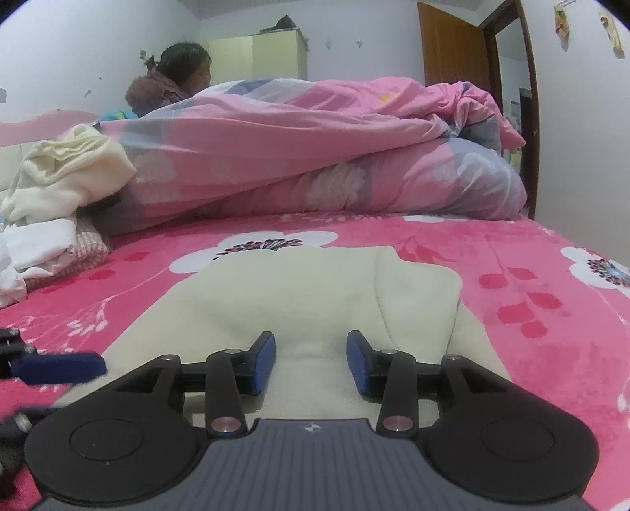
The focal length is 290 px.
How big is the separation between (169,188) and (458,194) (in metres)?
0.632

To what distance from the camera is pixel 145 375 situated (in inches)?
2.88

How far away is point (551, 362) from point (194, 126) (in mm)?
612

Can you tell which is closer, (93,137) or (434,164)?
(93,137)

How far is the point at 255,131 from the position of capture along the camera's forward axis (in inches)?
18.82

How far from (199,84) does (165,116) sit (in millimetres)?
575

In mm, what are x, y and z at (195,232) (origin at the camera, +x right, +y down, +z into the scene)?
(-241, -80, 575)

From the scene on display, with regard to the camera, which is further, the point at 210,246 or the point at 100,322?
the point at 210,246

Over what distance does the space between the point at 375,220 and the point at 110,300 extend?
49.2cm

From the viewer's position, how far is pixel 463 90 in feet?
2.226

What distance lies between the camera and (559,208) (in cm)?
123.1

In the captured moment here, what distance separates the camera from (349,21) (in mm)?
1892

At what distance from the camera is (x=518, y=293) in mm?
291

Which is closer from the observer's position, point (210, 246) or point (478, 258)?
point (478, 258)

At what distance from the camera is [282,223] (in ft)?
1.974

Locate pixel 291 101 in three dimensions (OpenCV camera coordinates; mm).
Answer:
(-39, -330, 508)

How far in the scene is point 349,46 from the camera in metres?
2.007
